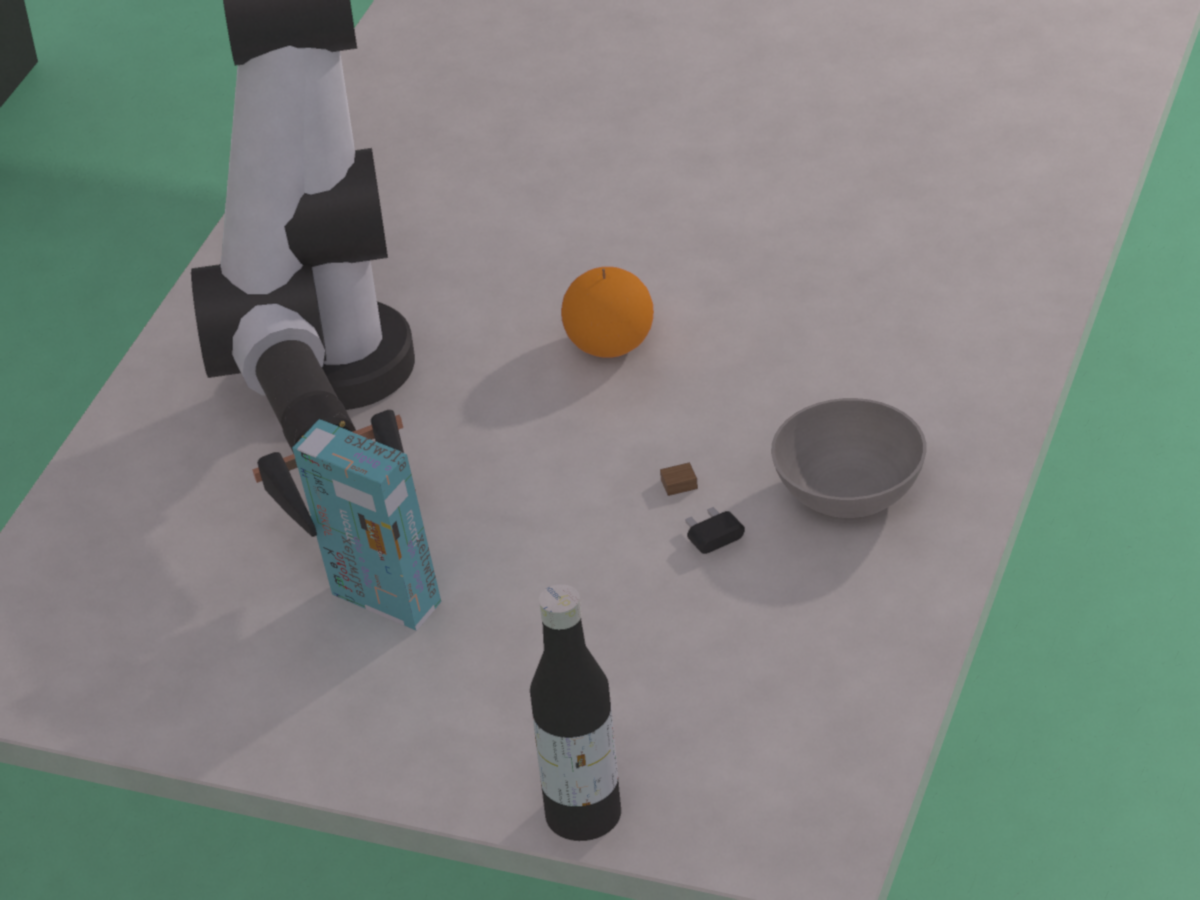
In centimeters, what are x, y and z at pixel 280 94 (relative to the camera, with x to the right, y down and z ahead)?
(-27.2, -30.3, 270.4)

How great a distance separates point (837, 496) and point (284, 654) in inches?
19.39

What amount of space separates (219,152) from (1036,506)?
1.403m

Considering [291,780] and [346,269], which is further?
[346,269]

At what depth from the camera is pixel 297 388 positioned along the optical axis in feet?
8.856

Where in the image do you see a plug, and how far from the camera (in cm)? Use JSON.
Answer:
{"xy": [714, 531], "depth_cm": 268.5}

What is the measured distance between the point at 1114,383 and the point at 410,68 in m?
1.238

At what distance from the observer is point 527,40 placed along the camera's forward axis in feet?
10.839

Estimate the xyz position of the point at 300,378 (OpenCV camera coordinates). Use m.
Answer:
(-0.256, -0.061, 2.707)

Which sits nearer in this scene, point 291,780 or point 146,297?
point 291,780

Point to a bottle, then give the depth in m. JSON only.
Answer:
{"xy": [573, 725], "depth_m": 2.371}

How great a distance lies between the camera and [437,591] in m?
2.652

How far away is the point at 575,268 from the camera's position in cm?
300.4

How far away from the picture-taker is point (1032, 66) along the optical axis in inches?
126.04

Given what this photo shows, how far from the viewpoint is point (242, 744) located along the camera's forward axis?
2560 millimetres

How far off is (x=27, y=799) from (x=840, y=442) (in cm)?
134.2

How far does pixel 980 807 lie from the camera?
140.72 inches

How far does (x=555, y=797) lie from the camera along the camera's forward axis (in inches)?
95.68
